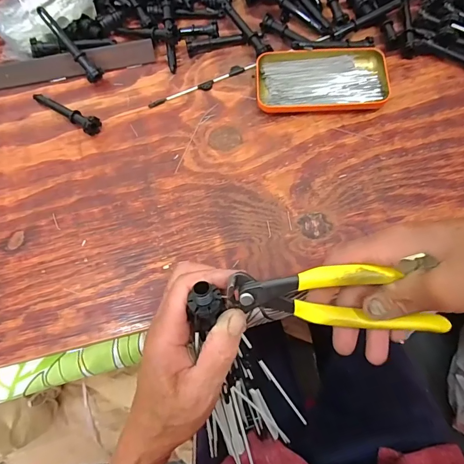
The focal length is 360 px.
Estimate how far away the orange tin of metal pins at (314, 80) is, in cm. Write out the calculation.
Opposite edges: (256, 84), (388, 78)
Physical span ~ 14.9 cm
Span in the image = sqrt((388 - 256)**2 + (84 - 78)**2) = 132 px
Distance = focal length * physical span / span in the image = 360 * 14.9 / 132 = 40.6 cm
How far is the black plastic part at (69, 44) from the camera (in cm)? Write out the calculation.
Opposite edges: (36, 10), (100, 79)
Physical span ~ 10.9 cm
Span in the image = sqrt((100 - 36)**2 + (79 - 10)**2) = 94 px
Distance = focal length * physical span / span in the image = 360 * 10.9 / 94 = 41.7 cm
